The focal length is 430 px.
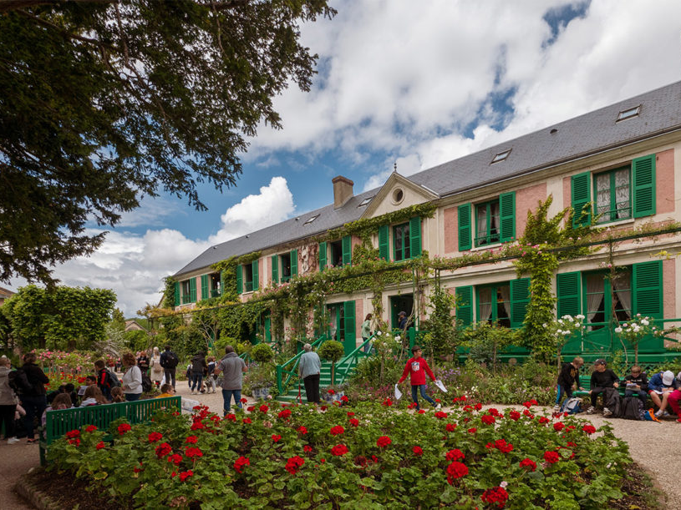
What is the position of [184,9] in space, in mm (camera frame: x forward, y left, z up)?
(3963, 1401, 2213)

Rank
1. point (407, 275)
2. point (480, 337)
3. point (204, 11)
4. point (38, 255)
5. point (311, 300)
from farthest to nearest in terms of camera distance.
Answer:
point (311, 300), point (407, 275), point (480, 337), point (38, 255), point (204, 11)

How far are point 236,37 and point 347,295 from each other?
473 inches

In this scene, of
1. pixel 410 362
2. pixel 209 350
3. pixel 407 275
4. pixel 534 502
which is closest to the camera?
pixel 534 502

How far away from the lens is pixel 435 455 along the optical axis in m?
3.75

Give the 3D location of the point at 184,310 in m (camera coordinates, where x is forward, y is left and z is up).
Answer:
(24.06, 8.50, -3.07)

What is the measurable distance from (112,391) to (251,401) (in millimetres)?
4128

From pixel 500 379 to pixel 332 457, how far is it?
686cm

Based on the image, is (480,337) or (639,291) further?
(480,337)

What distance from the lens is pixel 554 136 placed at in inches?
517

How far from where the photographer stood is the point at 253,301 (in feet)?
63.6

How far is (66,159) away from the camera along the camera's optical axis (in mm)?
5792

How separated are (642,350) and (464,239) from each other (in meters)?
5.38

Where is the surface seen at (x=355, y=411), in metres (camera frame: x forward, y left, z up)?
(5.19, -0.19, -1.89)

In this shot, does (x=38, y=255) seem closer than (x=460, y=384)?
Yes

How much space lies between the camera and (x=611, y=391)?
25.0 feet

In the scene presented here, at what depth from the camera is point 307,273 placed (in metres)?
17.7

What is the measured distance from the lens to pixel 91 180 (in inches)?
224

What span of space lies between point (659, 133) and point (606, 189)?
1.64 m

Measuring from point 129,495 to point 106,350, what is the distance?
20.1 metres

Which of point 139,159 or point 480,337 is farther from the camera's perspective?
point 480,337

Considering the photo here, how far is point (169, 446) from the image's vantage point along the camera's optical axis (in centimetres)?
348

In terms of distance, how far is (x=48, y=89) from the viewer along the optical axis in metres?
4.56
